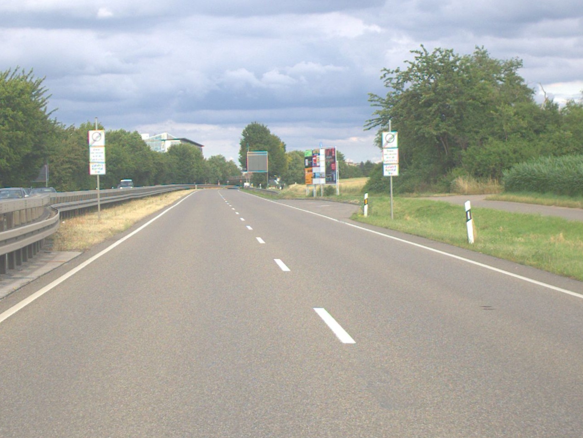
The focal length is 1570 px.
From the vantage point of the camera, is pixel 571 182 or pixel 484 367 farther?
pixel 571 182

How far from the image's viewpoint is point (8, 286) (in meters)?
21.9

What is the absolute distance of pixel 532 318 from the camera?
57.2ft

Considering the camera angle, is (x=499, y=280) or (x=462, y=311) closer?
(x=462, y=311)

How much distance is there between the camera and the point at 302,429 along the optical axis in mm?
9590

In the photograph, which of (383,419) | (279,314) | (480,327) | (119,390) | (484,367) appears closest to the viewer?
(383,419)

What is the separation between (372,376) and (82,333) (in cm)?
412

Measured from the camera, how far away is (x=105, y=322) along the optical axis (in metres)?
16.5

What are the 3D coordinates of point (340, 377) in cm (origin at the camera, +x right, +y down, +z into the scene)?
(37, 121, 1215)

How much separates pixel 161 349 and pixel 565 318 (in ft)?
17.7

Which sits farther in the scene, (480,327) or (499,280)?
(499,280)

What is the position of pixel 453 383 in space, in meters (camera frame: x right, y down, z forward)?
(1.22, 1.23, 11.84)

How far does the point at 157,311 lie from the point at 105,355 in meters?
4.52

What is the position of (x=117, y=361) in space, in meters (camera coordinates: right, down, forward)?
(-1.45, 1.18, 13.02)

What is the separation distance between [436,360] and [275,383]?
216 cm

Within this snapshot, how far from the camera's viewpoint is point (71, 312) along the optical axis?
58.3 ft

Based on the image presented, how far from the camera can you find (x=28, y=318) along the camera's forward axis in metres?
17.0

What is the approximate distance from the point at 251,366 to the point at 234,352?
1.03 meters

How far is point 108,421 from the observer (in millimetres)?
9849

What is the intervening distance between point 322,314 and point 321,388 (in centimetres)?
635

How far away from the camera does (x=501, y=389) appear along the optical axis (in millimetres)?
11411

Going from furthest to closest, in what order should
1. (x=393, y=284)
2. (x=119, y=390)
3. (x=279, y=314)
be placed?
1. (x=393, y=284)
2. (x=279, y=314)
3. (x=119, y=390)

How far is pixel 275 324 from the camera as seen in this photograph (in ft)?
53.9
